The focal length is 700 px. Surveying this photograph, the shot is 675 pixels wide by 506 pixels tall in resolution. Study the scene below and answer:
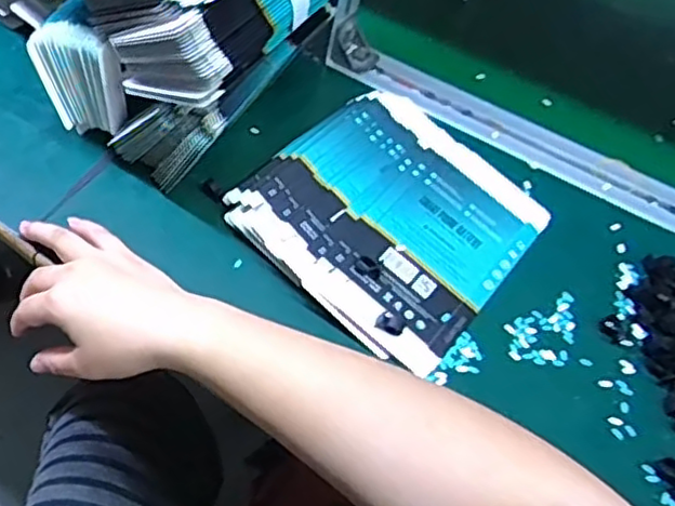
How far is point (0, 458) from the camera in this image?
40.12 inches

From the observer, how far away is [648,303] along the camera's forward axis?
0.523m

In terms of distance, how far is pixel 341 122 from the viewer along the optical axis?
548mm

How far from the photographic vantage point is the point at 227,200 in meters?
0.505

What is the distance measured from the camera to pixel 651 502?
0.450 m

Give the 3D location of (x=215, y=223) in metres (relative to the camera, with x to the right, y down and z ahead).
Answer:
(-0.091, -0.022, 0.508)

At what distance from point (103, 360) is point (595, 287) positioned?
0.336 meters

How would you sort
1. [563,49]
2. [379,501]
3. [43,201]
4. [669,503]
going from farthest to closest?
[563,49]
[43,201]
[669,503]
[379,501]

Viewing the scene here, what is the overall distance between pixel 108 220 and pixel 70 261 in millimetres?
66

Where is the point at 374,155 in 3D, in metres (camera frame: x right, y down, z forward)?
(0.021, -0.069, 0.537)

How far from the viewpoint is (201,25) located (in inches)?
16.87

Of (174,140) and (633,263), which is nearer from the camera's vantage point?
(174,140)

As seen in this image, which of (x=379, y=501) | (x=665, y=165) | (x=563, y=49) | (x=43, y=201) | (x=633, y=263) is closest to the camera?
(x=379, y=501)

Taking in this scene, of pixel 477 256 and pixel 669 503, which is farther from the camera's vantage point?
pixel 477 256

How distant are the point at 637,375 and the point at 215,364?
270 mm

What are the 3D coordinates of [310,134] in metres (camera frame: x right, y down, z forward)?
(-0.025, -0.088, 0.547)

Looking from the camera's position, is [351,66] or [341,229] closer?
[341,229]

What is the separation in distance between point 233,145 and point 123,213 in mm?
109

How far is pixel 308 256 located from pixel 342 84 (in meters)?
0.208

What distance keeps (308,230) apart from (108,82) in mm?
177

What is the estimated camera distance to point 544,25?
80.7cm

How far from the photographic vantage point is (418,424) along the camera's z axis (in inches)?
14.90

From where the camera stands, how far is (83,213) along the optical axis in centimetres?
49.7
